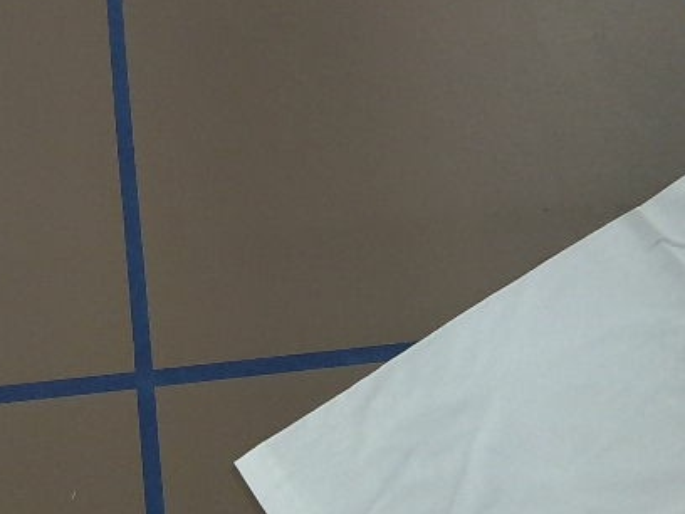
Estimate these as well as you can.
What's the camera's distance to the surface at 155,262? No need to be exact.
Roughly 45 cm.

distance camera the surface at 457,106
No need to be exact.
Roughly 52 cm from the viewpoint.

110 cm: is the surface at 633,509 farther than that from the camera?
No.

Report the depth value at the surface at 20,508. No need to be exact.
I'd say 40 cm.

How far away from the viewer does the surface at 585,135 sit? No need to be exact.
Somewhere near 53 cm.

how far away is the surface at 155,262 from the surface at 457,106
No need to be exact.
It comes to 22 cm.

